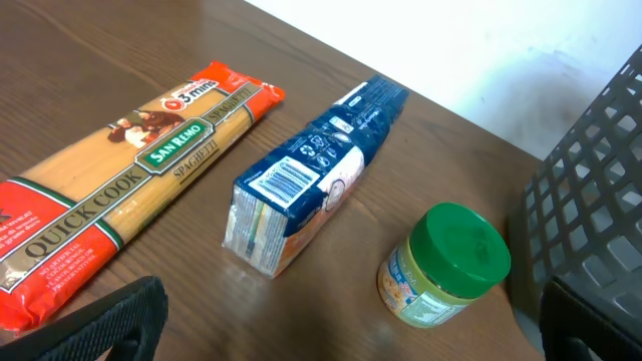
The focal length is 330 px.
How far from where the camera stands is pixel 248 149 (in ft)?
1.129

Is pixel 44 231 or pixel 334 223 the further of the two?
pixel 334 223

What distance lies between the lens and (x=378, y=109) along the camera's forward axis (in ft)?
1.123

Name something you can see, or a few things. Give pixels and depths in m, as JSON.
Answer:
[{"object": "green-lidded jar", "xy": [447, 266], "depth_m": 0.211}]

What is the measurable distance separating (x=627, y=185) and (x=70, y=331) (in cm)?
31.1

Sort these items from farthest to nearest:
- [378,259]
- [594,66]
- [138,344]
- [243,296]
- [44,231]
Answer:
[594,66] → [378,259] → [243,296] → [44,231] → [138,344]

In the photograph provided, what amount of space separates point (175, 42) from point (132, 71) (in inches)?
3.88

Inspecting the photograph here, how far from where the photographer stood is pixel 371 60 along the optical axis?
0.590 metres

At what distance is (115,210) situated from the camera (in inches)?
8.59

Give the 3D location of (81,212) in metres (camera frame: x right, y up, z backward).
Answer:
(-0.155, -0.020, -0.206)

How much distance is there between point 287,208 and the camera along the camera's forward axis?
0.209 meters

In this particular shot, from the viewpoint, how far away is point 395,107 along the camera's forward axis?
0.368 meters

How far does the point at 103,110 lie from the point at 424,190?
356 mm

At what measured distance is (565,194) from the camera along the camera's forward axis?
29.6 centimetres

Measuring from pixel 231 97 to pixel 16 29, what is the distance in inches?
10.19

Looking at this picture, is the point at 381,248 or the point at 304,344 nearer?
the point at 304,344

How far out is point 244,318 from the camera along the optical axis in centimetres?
22.4

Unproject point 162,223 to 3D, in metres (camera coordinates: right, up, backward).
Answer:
(-0.126, -0.033, -0.254)
